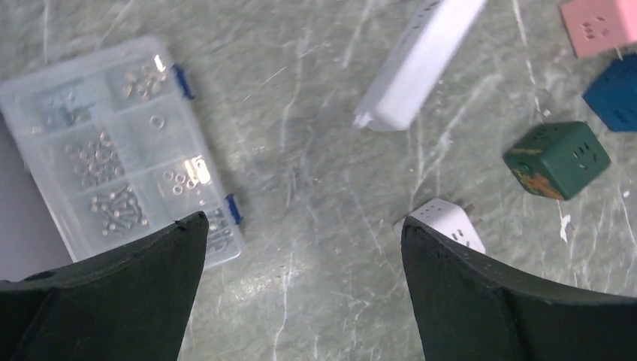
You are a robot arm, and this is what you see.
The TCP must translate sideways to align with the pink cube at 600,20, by 0.276 m to the right.
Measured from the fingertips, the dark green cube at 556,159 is 0.274 m away.
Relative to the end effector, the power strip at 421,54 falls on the right.
